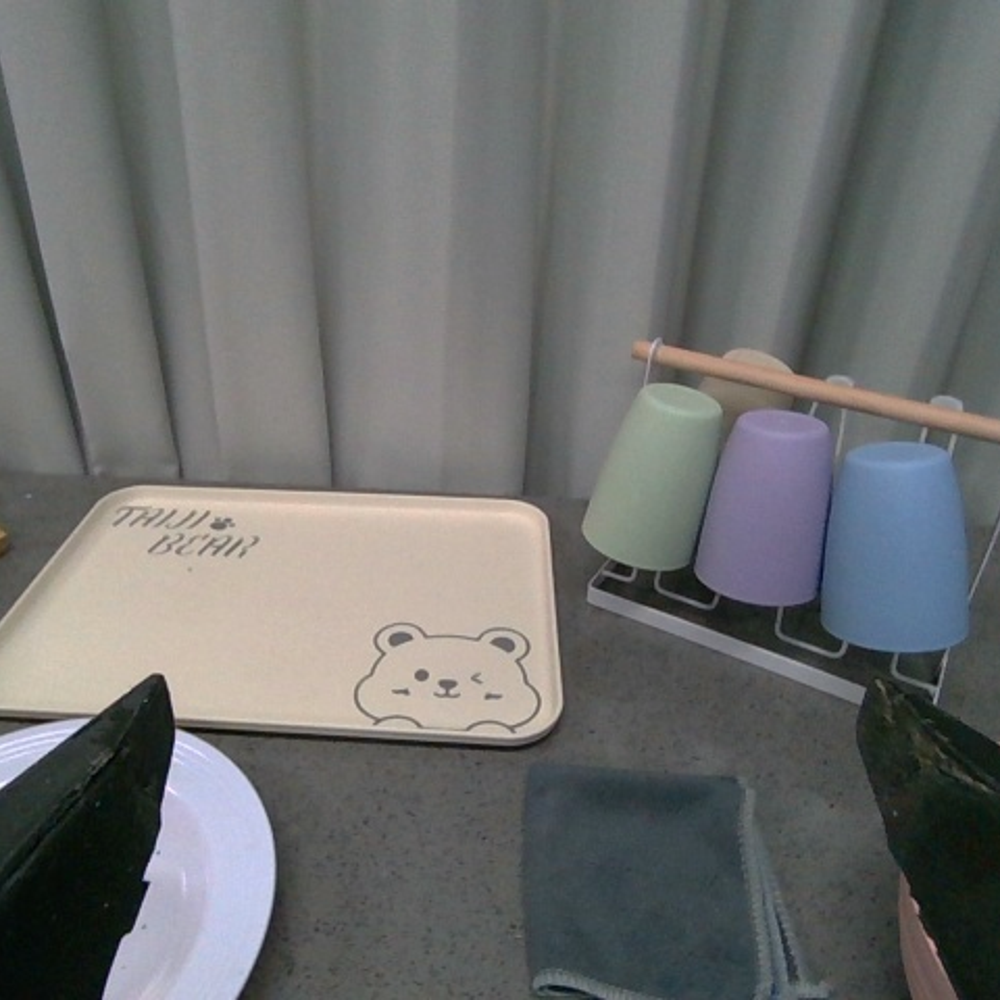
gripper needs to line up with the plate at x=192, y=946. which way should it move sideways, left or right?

left

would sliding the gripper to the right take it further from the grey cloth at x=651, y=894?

no

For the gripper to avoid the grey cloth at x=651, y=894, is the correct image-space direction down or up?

up

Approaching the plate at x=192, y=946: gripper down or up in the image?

down

